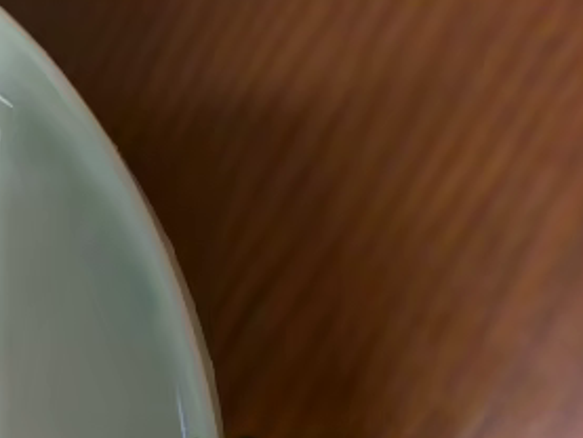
> Distance of the spot at pixel x=276, y=32 from the lens? No need to be exact.
Measured from the camera, the spot at pixel x=276, y=32 is 124 mm away.
> Distance of the spot at pixel x=146, y=70 from the lens? No need to be exact.
Measured from the camera, the spot at pixel x=146, y=70 is 127 mm away.
> Distance of the spot at pixel x=468, y=352 from the lens? No need to be exact.
Measured from the camera, the spot at pixel x=468, y=352 is 117 mm away.
> Distance of the spot at pixel x=436, y=17 from the lens? No need to be exact.
Measured from the camera, the spot at pixel x=436, y=17 is 119 mm away.
> Distance of the spot at pixel x=365, y=245 from the lens? No need to be exact.
Measured from the camera, the spot at pixel x=365, y=245 is 120 mm away.
